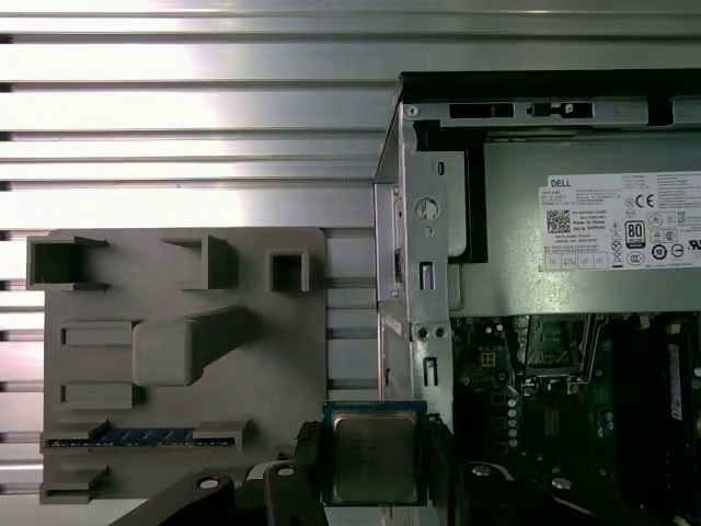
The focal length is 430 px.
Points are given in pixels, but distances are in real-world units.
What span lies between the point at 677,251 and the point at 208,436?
0.304 m

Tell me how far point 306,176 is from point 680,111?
241 millimetres

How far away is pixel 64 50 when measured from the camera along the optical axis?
347 millimetres

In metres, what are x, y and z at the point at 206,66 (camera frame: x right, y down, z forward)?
(-0.117, -0.163, 0.348)

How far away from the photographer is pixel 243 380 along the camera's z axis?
13.14 inches

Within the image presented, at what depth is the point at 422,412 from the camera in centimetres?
15.1

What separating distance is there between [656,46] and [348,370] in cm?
36.9

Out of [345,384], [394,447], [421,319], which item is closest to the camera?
[394,447]

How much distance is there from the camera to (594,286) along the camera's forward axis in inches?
7.40

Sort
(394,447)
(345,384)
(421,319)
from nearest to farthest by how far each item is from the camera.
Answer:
(394,447) < (421,319) < (345,384)

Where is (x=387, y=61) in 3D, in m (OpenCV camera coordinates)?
(0.029, -0.168, 0.350)

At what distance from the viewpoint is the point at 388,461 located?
0.147m

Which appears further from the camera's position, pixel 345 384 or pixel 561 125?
pixel 345 384

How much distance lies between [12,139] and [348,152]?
0.272 meters

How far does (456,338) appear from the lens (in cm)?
32.5

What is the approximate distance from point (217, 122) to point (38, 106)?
145mm

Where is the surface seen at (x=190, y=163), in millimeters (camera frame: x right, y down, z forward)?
(-129, -84, 346)

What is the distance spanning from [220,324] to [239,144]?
0.511 feet

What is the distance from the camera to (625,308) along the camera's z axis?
0.617 ft

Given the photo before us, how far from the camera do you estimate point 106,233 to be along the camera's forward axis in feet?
1.108

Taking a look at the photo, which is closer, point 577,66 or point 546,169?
point 546,169

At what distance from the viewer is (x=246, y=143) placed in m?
0.347

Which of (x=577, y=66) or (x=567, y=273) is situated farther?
(x=577, y=66)
